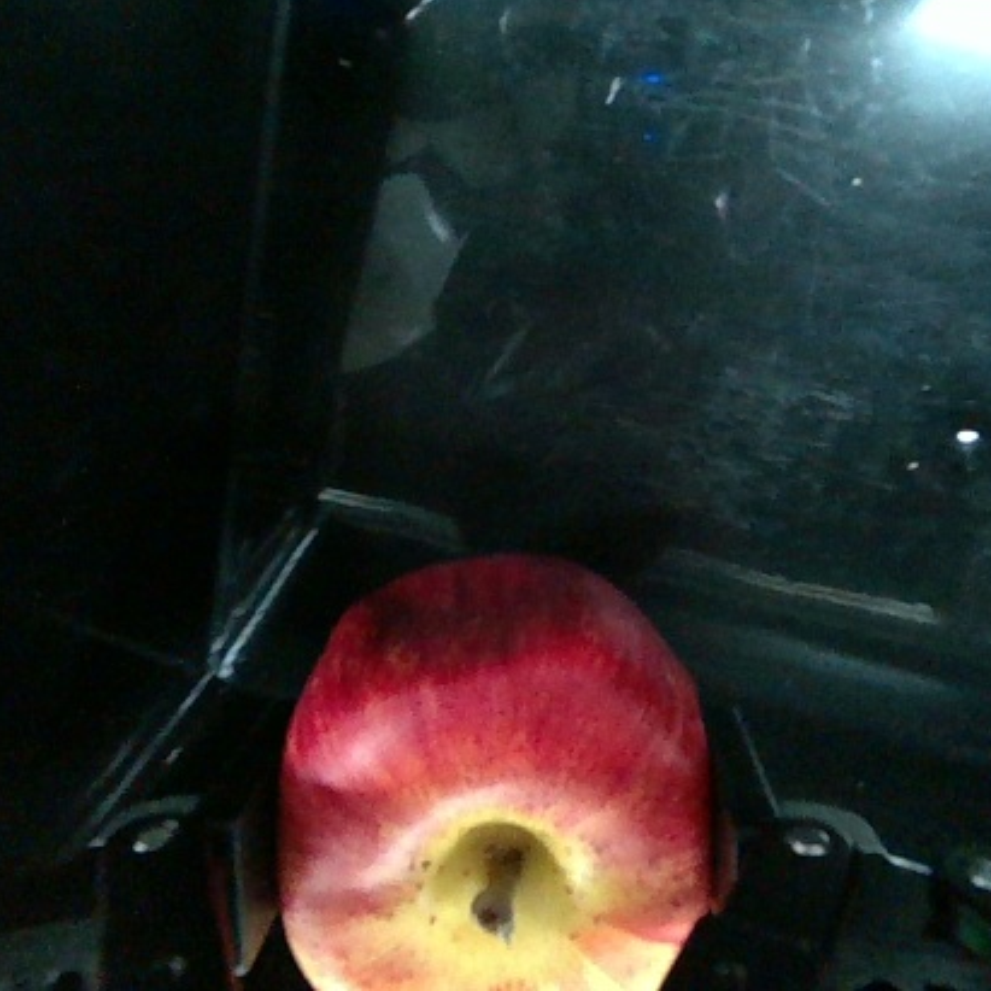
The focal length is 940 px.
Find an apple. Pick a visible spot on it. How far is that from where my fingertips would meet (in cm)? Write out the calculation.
Where the fingertips would meet: at (503, 776), depth: about 16.4 cm
Apple: at (497, 808), depth: about 12.2 cm
Forward = object depth - fingertip depth = 12.2 - 16.4 = -4.2 cm
Right of the fingertips: about 0.2 cm
Down from the fingertips: about -1.1 cm
Total distance = sqrt(forward^2 + right^2 + down^2) = sqrt((-4.2)^2 + 0.2^2 + (-1.1)^2) = 4.3 cm
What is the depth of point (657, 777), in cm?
12.6
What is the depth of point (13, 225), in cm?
11.7
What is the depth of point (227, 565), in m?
0.217
